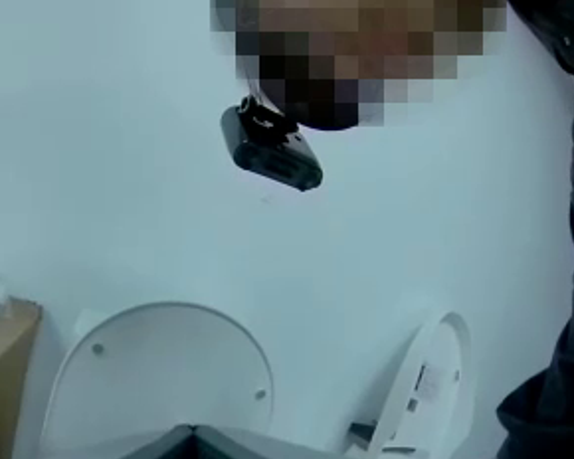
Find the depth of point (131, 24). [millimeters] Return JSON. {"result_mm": 519}
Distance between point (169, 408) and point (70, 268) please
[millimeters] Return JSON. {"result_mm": 336}
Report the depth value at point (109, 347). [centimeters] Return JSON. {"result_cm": 33.1}
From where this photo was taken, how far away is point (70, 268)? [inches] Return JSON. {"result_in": 18.4}
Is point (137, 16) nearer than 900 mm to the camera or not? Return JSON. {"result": true}
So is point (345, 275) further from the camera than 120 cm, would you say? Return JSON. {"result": false}
